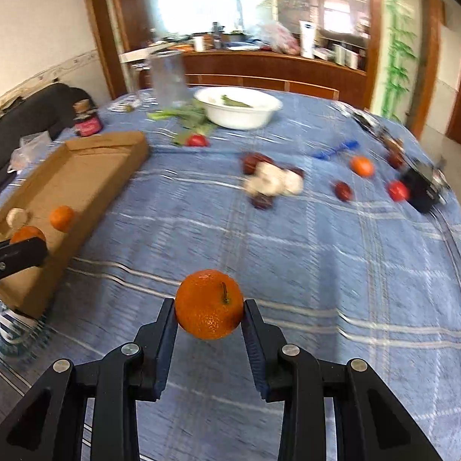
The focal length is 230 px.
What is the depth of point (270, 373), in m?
0.068
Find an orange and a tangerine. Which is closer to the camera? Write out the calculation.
Orange: pixel (209, 305), depth ≈ 10.2 cm
Tangerine: pixel (26, 231), depth ≈ 13.2 cm
Depths: 10.2 < 13.2
Answer: orange
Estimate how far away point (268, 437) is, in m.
0.120
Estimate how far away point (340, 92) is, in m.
0.650
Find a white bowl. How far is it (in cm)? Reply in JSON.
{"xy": [230, 117], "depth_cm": 34.3}
